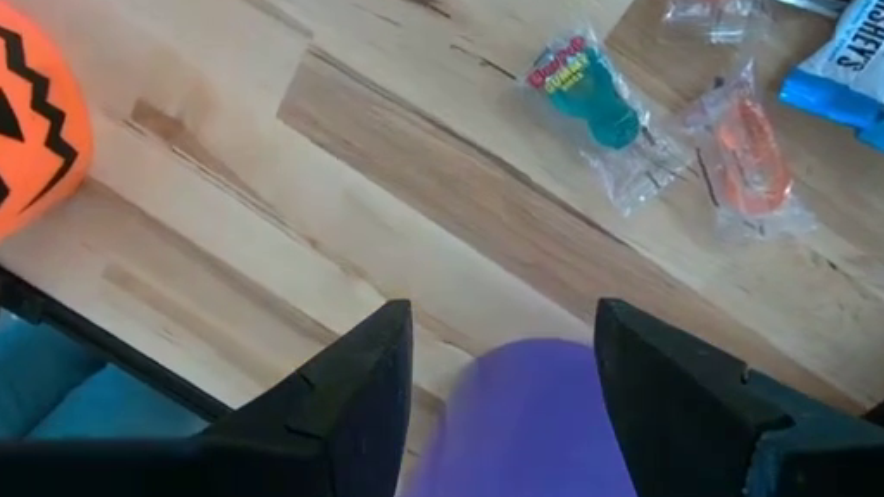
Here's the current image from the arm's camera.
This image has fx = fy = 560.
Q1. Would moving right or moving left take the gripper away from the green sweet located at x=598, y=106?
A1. Left.

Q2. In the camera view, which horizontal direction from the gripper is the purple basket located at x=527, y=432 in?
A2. Right.

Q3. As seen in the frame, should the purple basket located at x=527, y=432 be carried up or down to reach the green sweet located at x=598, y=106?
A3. Up.

